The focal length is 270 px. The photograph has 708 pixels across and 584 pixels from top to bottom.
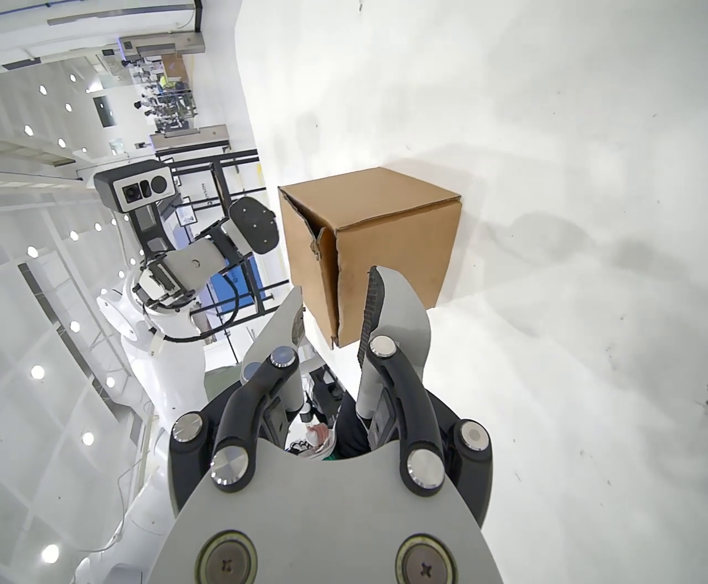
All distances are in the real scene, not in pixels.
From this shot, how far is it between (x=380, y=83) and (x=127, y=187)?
23.9 cm

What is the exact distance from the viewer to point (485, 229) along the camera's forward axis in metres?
0.137

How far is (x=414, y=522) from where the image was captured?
4.8cm

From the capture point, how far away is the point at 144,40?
10.070ft

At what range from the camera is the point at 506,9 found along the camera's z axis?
9.0cm

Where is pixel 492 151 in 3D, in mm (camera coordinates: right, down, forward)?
(72, -62, 118)

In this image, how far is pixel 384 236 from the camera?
0.134 m

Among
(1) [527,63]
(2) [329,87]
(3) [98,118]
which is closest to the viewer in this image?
(1) [527,63]

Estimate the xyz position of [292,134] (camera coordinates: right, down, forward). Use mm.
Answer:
(-57, -185, 325)

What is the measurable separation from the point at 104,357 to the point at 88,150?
3653 millimetres

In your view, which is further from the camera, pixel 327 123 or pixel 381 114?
pixel 327 123

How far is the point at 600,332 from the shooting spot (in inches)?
3.97

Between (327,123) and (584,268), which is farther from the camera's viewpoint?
(327,123)

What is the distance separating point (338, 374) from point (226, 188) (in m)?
0.969

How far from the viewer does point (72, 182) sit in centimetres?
443.7

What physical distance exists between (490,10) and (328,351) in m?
0.522

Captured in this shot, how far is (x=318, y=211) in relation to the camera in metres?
0.137

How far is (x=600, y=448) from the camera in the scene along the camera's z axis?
11.3 centimetres

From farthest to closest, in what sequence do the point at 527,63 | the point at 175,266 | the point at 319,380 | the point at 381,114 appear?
the point at 319,380, the point at 175,266, the point at 381,114, the point at 527,63

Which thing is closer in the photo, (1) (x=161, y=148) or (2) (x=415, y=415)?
(2) (x=415, y=415)

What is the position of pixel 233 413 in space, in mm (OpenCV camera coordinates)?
(-26, 33, 66)

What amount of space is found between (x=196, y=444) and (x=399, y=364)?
0.056 meters

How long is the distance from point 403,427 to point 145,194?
0.311m
